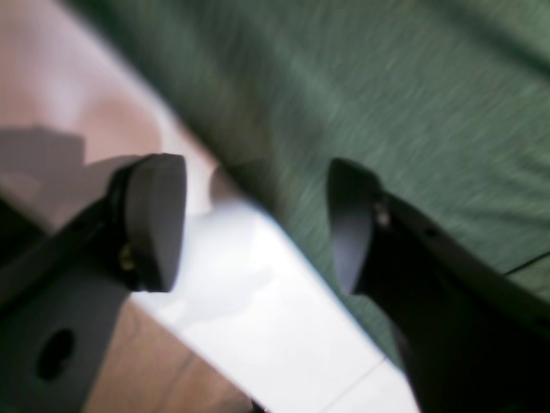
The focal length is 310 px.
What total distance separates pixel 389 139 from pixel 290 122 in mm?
55

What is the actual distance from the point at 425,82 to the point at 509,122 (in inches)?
2.54

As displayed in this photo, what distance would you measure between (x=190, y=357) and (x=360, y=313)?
9.9cm

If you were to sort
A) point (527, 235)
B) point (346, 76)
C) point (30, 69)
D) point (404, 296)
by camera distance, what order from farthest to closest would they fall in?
point (527, 235) → point (346, 76) → point (30, 69) → point (404, 296)

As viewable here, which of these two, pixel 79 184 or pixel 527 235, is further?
pixel 527 235

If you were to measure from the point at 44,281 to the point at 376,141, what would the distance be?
0.493 ft

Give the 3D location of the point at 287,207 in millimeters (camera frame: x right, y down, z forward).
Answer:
(6, 0, 155)

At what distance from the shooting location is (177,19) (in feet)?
0.396

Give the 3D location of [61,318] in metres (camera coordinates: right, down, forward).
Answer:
(-0.044, 0.023, 0.061)

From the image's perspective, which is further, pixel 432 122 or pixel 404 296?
pixel 432 122

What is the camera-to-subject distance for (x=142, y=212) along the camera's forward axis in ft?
0.254

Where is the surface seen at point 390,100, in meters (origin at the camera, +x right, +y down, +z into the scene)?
(0.057, -0.053, 0.161)

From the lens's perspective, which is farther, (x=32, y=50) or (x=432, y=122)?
(x=432, y=122)

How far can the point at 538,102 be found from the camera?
0.194 m

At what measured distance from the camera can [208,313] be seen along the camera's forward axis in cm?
15.5

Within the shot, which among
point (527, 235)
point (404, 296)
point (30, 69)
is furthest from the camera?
point (527, 235)

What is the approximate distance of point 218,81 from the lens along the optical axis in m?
0.132

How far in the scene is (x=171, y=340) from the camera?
0.501ft

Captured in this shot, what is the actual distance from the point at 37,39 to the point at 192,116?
6.1cm

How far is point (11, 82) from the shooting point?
108 mm

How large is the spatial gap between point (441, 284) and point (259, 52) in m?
0.114

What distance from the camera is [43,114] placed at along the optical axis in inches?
4.48

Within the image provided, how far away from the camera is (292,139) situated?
148 mm
